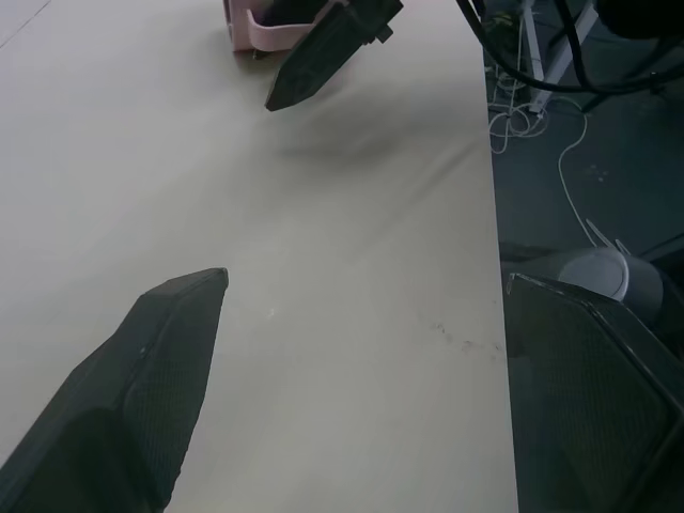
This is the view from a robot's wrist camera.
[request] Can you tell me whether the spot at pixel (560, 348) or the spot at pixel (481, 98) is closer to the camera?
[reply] The spot at pixel (560, 348)
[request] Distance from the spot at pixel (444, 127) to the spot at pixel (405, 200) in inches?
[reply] 3.1 inches
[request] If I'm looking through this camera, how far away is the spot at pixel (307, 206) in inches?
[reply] 10.2 inches
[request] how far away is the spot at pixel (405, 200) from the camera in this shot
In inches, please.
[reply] 10.6 inches
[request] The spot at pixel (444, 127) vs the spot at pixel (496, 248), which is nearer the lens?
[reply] The spot at pixel (496, 248)
